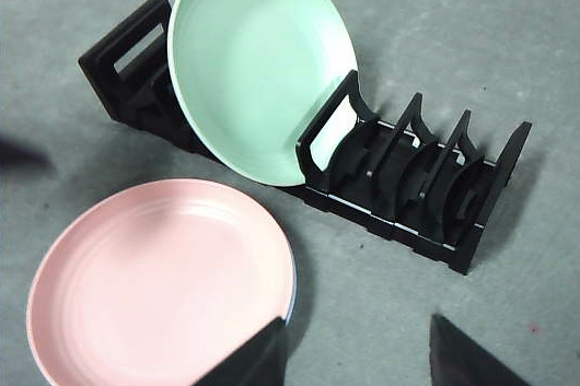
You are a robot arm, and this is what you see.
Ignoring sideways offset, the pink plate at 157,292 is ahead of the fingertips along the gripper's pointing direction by 0.26 meters.
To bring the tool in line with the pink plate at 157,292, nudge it left.
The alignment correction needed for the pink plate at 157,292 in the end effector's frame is 0.17 meters to the left and 0.14 meters down.
